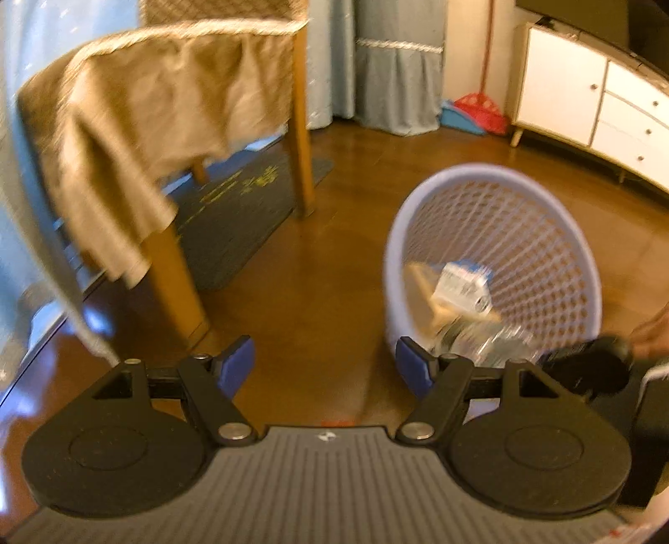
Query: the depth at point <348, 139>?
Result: ~101.6 centimetres
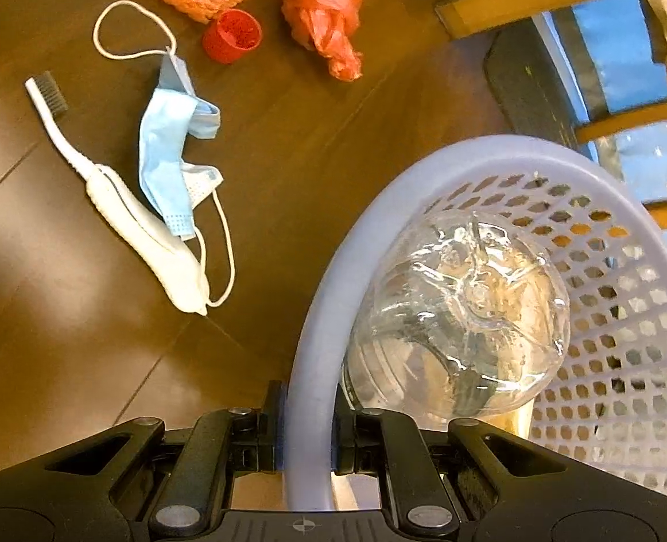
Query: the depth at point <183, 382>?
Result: ~26.3 centimetres
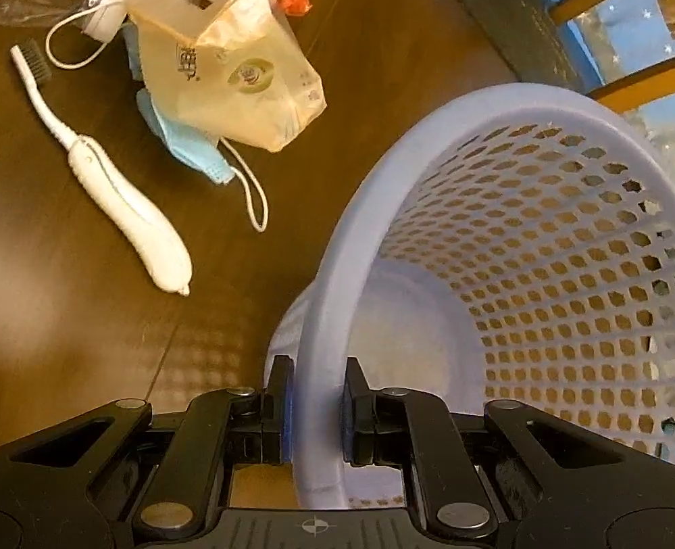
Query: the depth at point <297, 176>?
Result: ~38.7 centimetres
